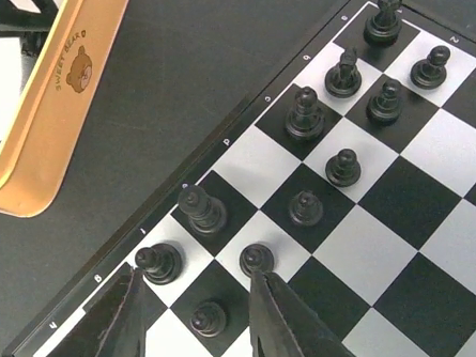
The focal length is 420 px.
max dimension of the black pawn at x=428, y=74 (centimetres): 2.0
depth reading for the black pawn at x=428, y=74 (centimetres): 19.7
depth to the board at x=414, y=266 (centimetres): 17.7
